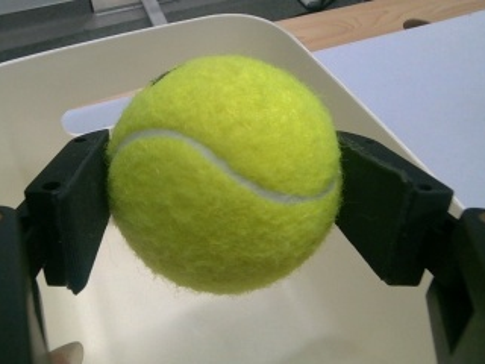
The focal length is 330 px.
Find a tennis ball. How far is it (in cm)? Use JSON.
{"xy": [223, 184], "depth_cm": 7.8}
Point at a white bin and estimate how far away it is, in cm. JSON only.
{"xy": [329, 317], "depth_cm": 22.3}
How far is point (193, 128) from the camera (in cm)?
8.0
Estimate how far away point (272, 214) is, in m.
0.080
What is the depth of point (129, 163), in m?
0.089
